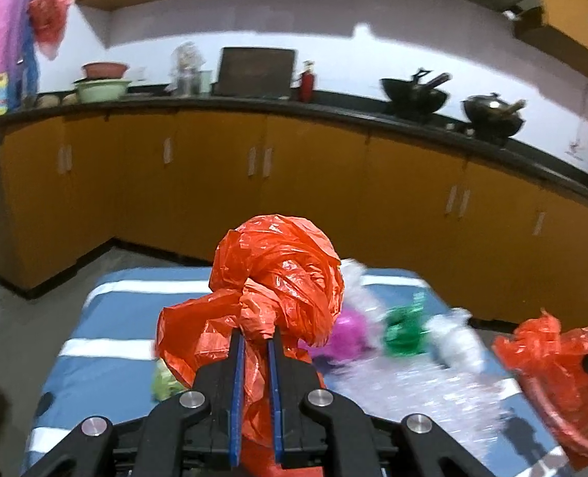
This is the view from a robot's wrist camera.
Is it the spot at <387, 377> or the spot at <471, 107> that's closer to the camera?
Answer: The spot at <387, 377>
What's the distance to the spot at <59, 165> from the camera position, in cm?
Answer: 100.9 centimetres
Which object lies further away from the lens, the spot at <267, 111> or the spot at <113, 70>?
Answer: The spot at <113, 70>
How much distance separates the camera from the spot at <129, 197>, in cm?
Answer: 134.3 centimetres
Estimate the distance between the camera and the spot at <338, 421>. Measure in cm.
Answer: 6.6 centimetres
